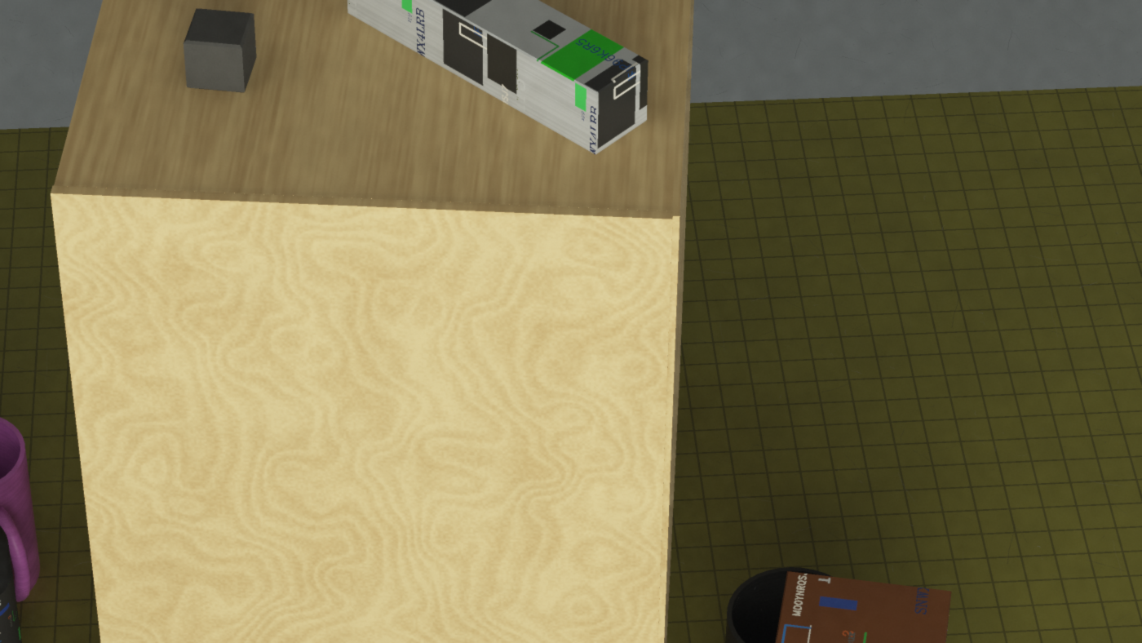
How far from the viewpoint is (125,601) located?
6.563 ft

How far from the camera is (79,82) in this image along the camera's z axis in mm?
3754

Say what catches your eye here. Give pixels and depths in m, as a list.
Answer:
- mug (18, 510): 2.264 m

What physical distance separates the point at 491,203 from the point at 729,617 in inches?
18.24

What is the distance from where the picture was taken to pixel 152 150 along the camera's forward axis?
183.6 centimetres

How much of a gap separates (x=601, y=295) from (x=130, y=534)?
0.319 m

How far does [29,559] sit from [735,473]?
1.559 feet

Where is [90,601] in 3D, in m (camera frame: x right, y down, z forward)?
(-0.312, 0.182, 2.307)

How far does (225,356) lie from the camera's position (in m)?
1.875

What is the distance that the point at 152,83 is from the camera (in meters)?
1.879

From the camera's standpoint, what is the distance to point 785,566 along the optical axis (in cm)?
233.7

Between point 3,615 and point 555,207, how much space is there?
546 millimetres

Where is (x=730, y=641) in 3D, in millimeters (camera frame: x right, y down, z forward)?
(97, 196, 2174)

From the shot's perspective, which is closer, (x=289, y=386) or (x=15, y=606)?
(x=289, y=386)

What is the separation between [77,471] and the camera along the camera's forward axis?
2.400 metres

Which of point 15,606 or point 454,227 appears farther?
point 15,606

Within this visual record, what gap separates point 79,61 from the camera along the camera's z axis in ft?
12.406
